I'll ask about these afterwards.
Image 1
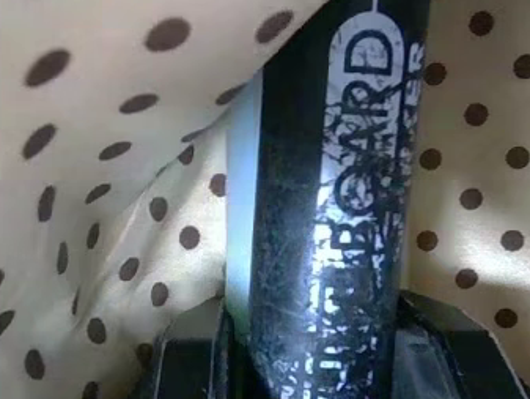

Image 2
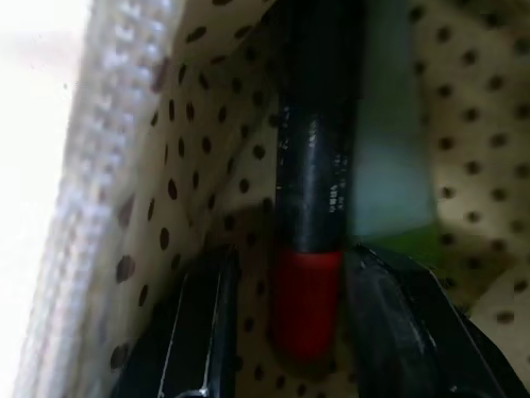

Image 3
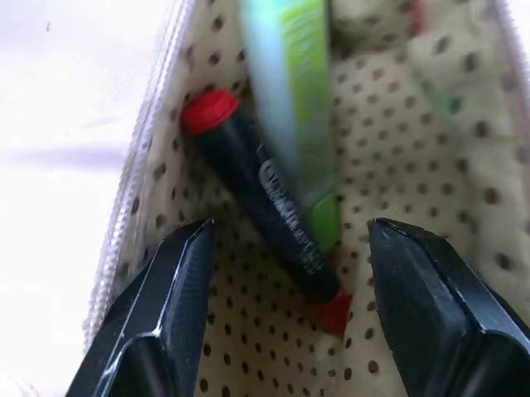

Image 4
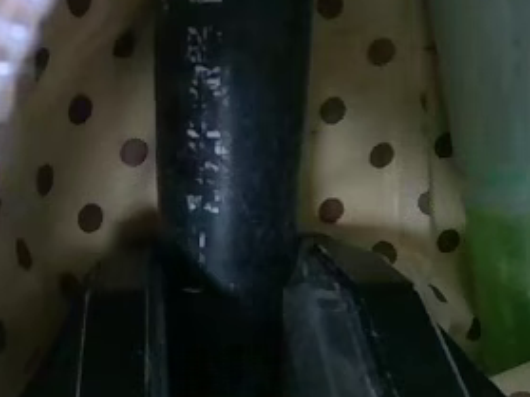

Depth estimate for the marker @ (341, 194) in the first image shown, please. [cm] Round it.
8

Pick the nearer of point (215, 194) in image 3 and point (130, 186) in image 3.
point (130, 186) in image 3

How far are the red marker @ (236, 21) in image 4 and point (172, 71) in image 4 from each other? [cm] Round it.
1

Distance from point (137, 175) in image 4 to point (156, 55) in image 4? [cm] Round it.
2

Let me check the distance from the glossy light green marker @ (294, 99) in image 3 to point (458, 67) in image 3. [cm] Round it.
4

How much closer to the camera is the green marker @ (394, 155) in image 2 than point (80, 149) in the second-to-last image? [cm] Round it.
3

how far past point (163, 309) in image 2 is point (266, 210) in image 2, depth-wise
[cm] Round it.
4

